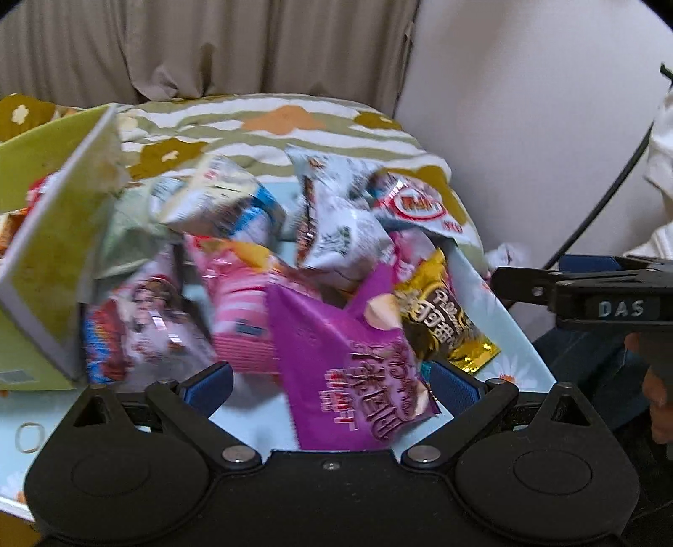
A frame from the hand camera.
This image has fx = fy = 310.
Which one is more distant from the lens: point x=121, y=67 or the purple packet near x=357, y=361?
point x=121, y=67
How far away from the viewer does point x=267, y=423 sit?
approx. 20.4cm
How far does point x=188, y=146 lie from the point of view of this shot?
approx. 74.9cm
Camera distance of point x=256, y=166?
approx. 74.4cm
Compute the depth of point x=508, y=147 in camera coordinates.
approx. 76.0cm
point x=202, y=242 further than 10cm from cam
yes
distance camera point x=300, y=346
approx. 16.9cm
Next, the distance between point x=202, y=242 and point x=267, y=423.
approx. 13.6cm
